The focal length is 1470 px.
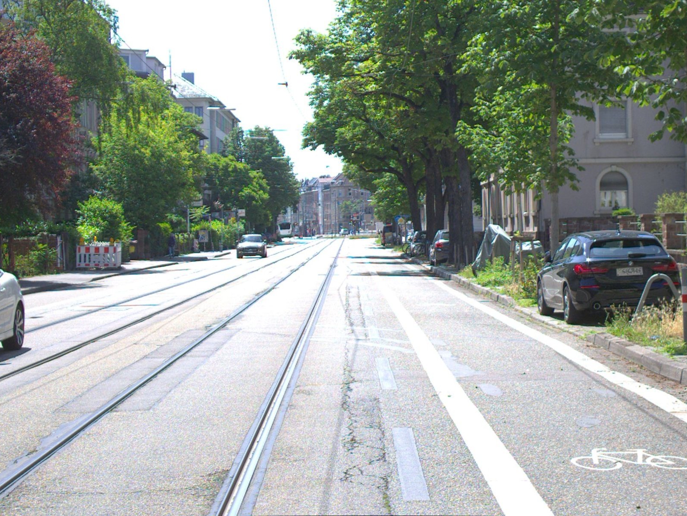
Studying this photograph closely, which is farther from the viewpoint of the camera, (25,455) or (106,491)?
(25,455)

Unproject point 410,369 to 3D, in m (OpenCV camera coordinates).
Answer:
(0.68, 1.12, 14.97)

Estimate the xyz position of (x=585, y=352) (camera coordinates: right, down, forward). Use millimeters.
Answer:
(2834, 1097, 17224)

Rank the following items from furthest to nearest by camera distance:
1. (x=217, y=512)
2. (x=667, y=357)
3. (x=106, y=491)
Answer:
1. (x=667, y=357)
2. (x=106, y=491)
3. (x=217, y=512)

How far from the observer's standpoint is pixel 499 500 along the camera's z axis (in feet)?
25.7

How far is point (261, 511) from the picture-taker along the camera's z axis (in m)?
7.64

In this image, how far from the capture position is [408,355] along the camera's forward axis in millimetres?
16641

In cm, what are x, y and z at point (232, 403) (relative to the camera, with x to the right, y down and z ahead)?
(-92, 120, 1222)

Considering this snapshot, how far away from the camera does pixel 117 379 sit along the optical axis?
1439 cm

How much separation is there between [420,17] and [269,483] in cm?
4357

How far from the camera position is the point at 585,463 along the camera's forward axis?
9070 mm

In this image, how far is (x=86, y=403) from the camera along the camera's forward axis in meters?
12.6

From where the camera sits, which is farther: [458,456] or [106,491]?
[458,456]

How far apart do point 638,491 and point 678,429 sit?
248 cm

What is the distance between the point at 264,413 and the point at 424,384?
227 centimetres

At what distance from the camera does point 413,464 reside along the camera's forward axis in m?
9.07

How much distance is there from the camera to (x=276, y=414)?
11920mm

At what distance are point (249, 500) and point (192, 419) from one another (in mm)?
3354

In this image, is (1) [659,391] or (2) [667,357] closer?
(1) [659,391]

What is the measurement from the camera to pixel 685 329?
58.6 ft

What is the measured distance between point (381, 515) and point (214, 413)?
4434 mm

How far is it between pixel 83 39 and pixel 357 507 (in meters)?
58.3

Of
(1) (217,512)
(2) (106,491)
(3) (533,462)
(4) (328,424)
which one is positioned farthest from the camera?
(4) (328,424)
